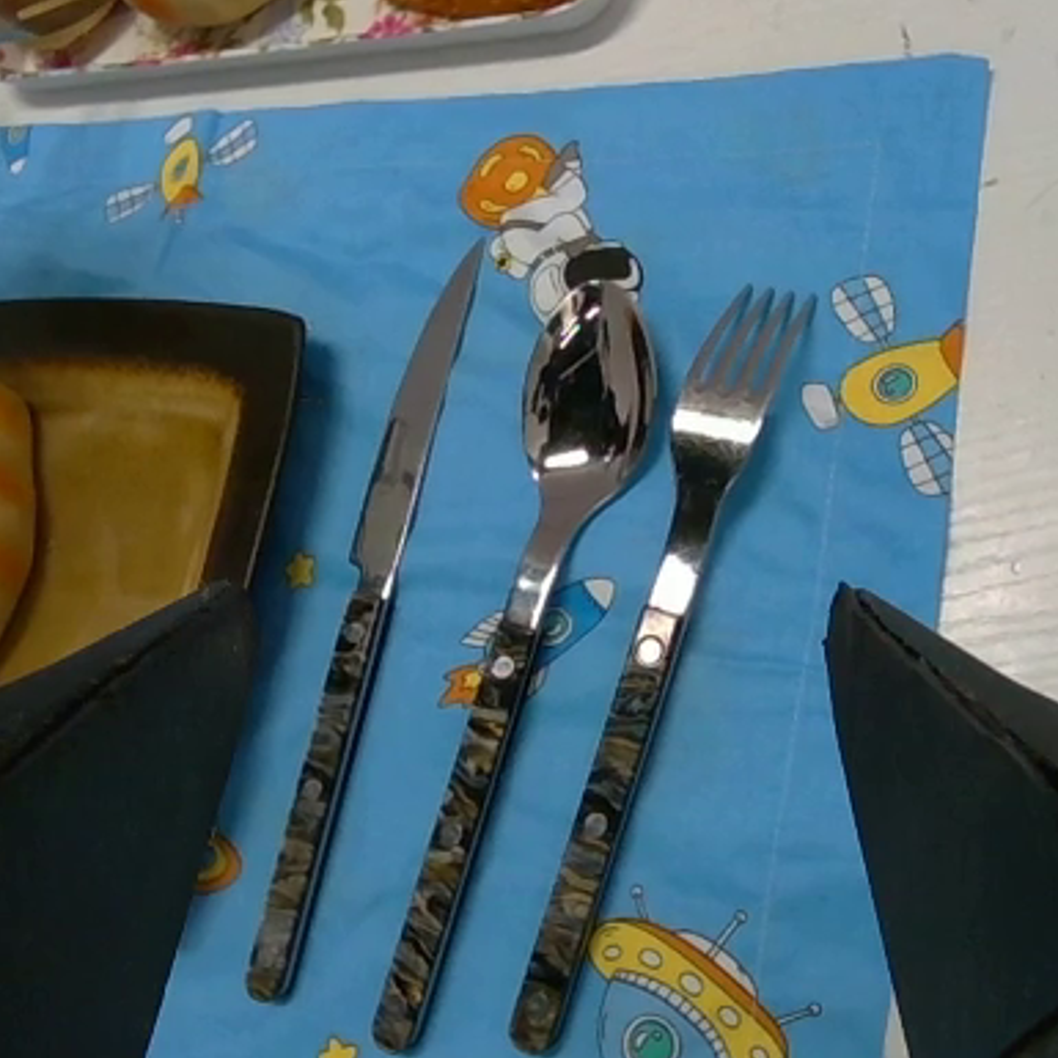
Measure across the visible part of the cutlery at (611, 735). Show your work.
Actual size: about 20.7 cm
Opposite edges: (511, 1019), (769, 288)
Size in the image = sqrt((769 - 511)^2 + (1019 - 288)^2) = 775 px
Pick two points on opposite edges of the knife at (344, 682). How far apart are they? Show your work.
Actual size: about 22.1 cm
Opposite edges: (262, 998), (449, 280)
Size in the image = sqrt((449 - 262)^2 + (998 - 280)^2) = 742 px
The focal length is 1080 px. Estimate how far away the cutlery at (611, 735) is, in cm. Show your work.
Depth = focal length * actual size / size in the image = 1080 * 20.7 / 775 = 28.8 cm
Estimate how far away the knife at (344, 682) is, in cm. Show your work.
Depth = focal length * actual size / size in the image = 1080 * 22.1 / 742 = 32.2 cm
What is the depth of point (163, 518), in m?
0.357
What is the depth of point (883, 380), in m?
0.289
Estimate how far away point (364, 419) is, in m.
0.346
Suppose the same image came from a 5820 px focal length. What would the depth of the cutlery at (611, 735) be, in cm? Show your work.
Depth = focal length * actual size / size in the image = 5820 * 20.7 / 775 = 155.5 cm
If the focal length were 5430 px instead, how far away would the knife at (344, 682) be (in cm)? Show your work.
Depth = focal length * actual size / size in the image = 5430 * 22.1 / 742 = 161.7 cm
